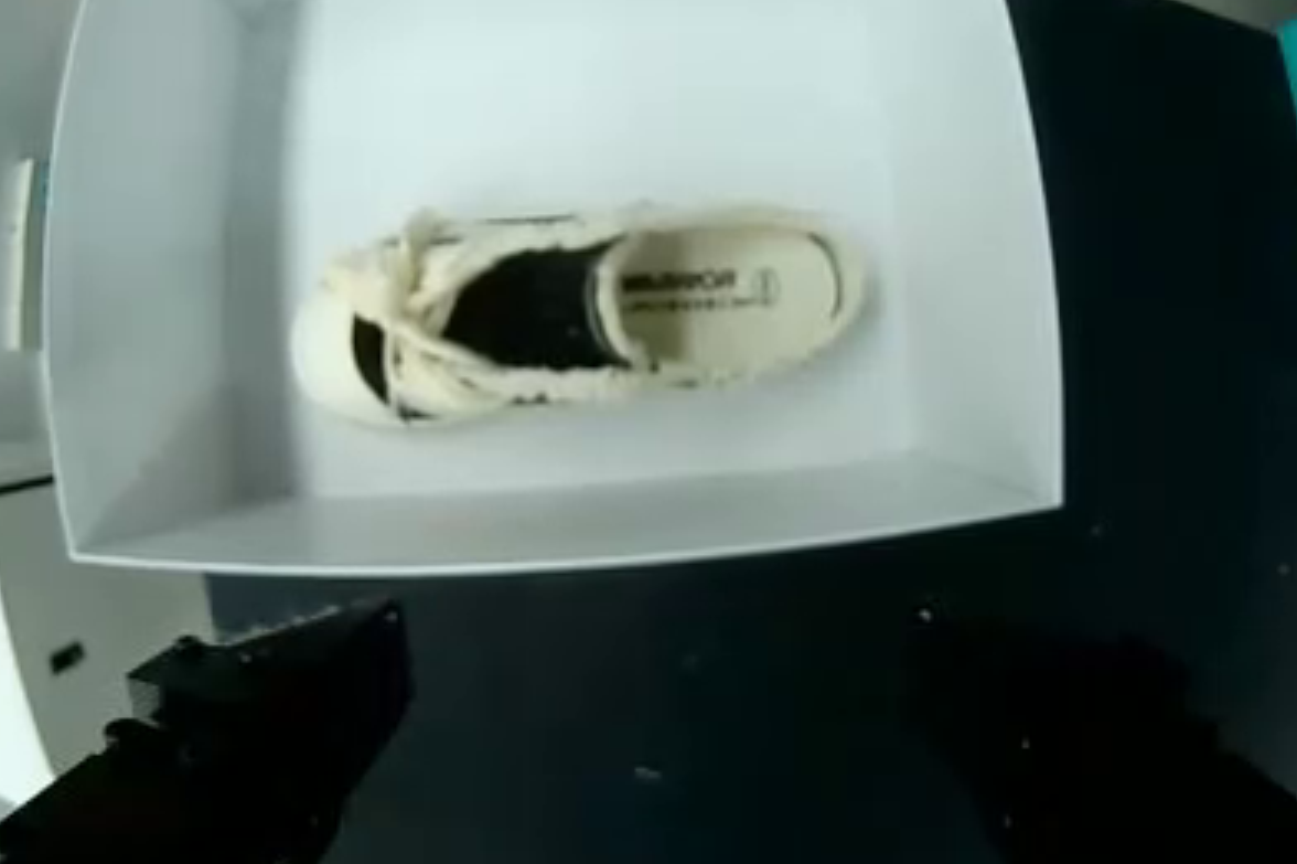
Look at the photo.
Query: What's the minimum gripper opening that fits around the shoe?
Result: 6.8 cm
